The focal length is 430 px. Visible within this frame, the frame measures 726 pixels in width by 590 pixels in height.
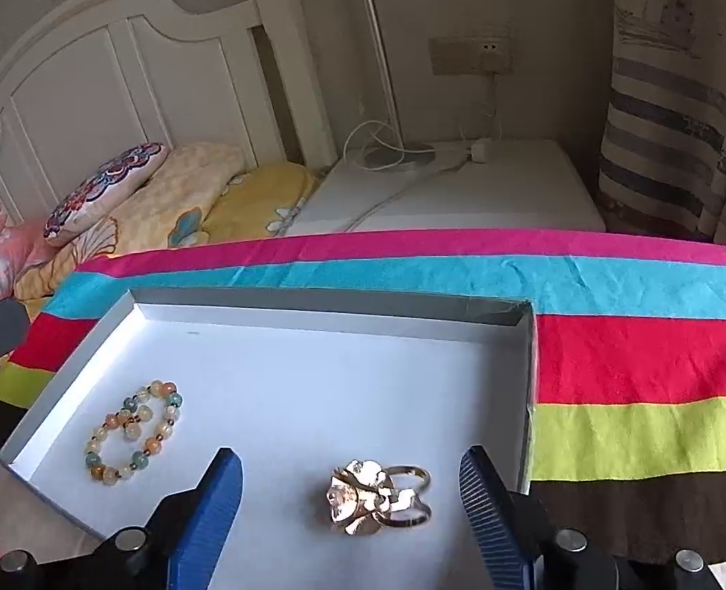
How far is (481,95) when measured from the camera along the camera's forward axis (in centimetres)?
85.7

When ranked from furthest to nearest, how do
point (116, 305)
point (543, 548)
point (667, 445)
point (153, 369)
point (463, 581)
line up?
1. point (116, 305)
2. point (153, 369)
3. point (667, 445)
4. point (463, 581)
5. point (543, 548)

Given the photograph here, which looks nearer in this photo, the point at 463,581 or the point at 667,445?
the point at 463,581

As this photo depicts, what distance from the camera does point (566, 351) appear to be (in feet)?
0.700

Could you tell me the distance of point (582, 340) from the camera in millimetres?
217

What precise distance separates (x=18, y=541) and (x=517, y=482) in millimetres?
286

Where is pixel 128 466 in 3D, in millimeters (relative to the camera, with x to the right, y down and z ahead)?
(-131, 92, 196)

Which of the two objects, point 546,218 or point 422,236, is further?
point 546,218

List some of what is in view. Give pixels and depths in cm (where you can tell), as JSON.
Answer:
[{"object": "gold flower ring", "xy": [380, 496]}, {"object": "coiled pastel bead bracelet", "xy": [135, 430]}, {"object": "shallow white box", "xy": [528, 393], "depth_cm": 16.1}, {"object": "striped cloth", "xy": [694, 350], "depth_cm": 19.2}]

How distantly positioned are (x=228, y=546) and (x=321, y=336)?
0.134 m

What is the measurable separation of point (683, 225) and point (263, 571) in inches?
28.56

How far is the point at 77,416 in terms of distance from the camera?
0.782 feet

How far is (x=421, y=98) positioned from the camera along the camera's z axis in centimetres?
89.2

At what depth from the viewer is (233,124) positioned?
3.214 ft

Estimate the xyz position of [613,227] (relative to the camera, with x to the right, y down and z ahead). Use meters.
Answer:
(0.417, -0.125, 0.622)

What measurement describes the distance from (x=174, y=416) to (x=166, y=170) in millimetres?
839

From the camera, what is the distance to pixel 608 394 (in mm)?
186

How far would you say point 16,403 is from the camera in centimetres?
27.1
